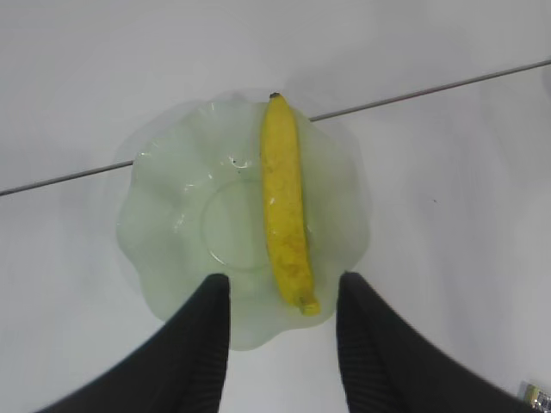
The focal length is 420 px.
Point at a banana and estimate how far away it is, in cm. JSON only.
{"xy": [280, 151], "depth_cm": 38.5}
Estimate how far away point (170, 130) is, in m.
0.394
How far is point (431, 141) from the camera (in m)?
0.450
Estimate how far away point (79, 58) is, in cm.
46.3
